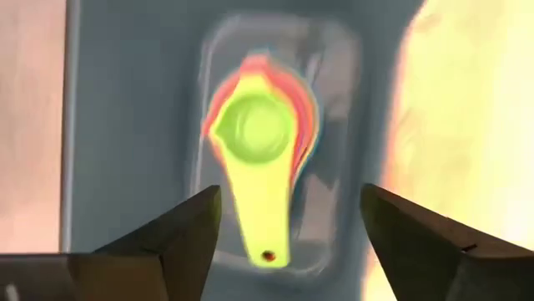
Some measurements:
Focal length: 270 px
finger alignment to the nested measuring cups at (x=259, y=133) (mm; use signs: + is right and down): (-16, -10)
camera range to the nested measuring cups at (x=259, y=133) (mm): 166
